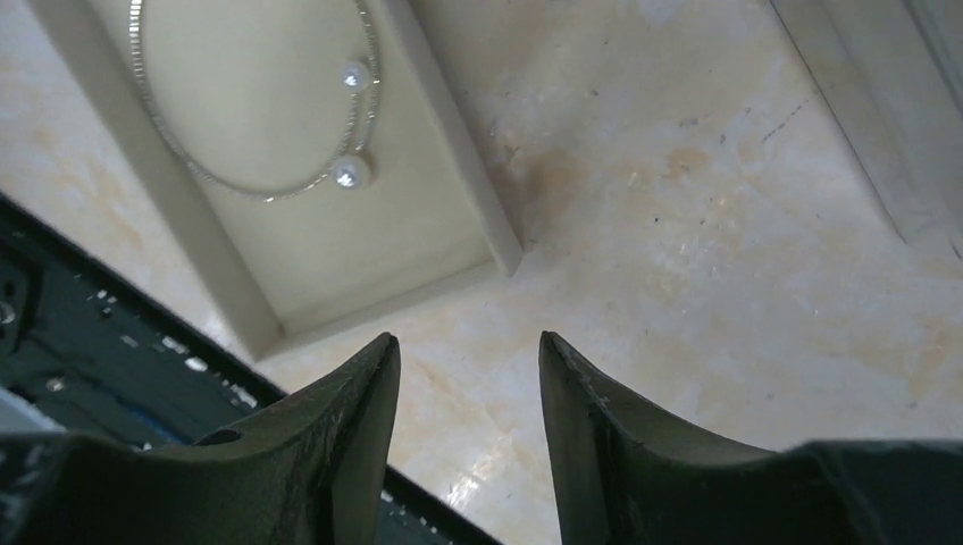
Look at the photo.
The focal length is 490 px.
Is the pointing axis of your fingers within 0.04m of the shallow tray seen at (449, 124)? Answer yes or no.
yes
